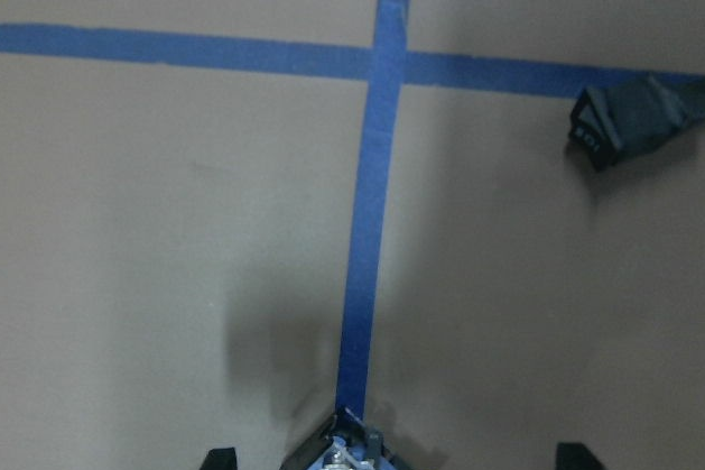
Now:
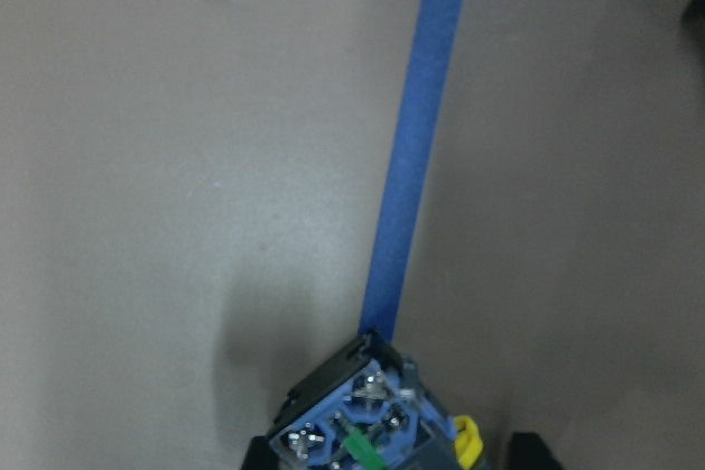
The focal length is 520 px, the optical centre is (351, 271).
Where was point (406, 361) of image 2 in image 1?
[372, 433]
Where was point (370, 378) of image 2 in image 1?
[336, 455]
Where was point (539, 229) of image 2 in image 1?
[472, 320]
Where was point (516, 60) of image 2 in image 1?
[437, 193]
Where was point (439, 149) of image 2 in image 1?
[385, 265]
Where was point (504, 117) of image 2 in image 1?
[434, 236]
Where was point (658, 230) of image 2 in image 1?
[569, 314]
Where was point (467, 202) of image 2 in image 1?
[412, 304]
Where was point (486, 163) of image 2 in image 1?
[424, 272]
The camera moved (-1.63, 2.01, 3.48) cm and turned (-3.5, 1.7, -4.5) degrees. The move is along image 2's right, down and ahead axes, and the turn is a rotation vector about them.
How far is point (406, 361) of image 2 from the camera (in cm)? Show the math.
In image 1: (372, 433)
Lens distortion: small
Corrected for the turn = (372, 433) rotated by (3.5, -1.7, 4.5) degrees = (345, 399)
Shift in x = 345 - 406 = -61 px
Pixels from centre = 345 - 351 = -6 px
Depth = (focal length * move right - pixels from centre * move ahead) / shift = (520 * (-1.63) - (-6) * 3.48) / (-61) = (-847.6 - (-20.88)) / (-61) = -826.72 / (-61) = 13.6 cm
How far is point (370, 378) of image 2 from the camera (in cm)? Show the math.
In image 1: (336, 455)
Lens distortion: small
Corrected for the turn = (336, 455) rotated by (3.5, -1.7, 4.5) degrees = (308, 418)
Shift in x = 308 - 370 = -62 px
Pixels from centre = 308 - 351 = -43 px
Depth = (focal length * move right - pixels from centre * move ahead) / shift = (520 * (-1.63) - (-43) * 3.48) / (-62) = (-847.6 - (-149.64)) / (-62) = -697.96 / (-62) = 11.3 cm
